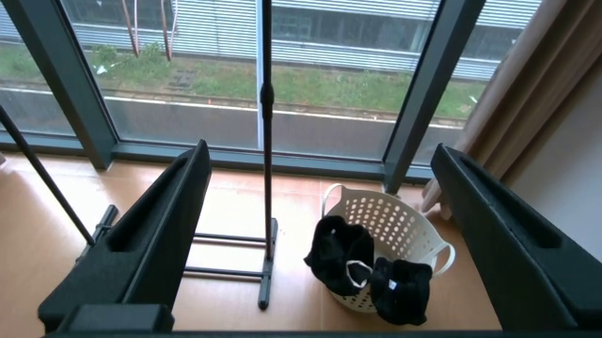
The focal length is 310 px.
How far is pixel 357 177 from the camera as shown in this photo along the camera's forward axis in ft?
5.292

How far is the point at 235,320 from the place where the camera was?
1.095 metres

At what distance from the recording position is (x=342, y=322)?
1.128 meters
